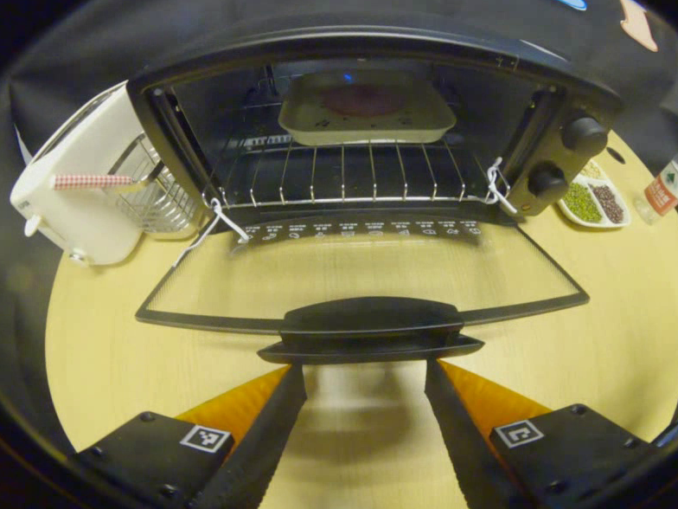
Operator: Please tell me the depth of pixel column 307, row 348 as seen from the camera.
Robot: 118 millimeters
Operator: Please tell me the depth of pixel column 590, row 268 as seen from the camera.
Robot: 214 millimeters
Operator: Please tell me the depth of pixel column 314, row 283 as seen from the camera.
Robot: 225 millimeters
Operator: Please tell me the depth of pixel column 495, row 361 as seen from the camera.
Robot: 182 millimeters
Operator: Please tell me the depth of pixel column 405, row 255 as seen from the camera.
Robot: 233 millimeters
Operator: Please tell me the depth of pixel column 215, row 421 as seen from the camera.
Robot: 81 millimeters
